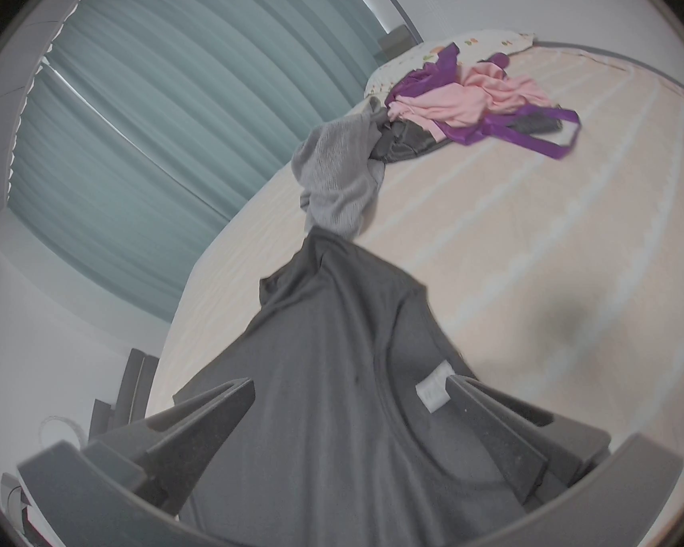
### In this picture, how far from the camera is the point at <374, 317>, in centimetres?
19.2

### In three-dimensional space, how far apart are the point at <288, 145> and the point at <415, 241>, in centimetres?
139.7

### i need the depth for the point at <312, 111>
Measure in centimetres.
115.0

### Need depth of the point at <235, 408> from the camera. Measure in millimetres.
71

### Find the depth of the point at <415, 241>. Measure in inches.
8.7

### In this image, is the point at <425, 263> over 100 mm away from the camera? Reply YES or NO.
YES.

